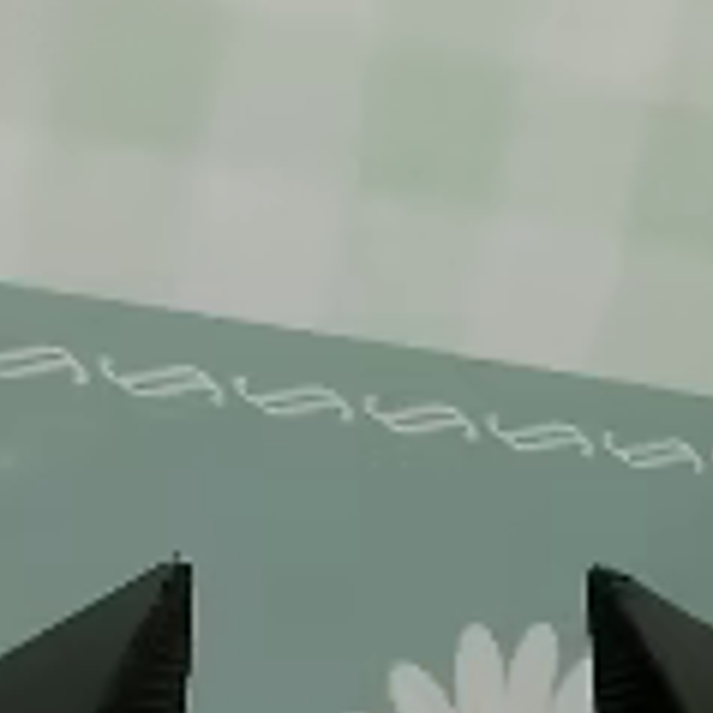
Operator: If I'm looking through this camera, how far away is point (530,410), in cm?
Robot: Roughly 39.4 centimetres from the viewpoint.
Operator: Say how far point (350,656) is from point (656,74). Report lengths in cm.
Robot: I get 17.9 centimetres.
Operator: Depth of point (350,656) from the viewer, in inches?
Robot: 15.3 inches.
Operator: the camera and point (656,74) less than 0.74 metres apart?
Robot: Yes.
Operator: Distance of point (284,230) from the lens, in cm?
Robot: It's roughly 37.4 centimetres from the lens.
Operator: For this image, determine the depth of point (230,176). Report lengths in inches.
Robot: Approximately 14.6 inches.
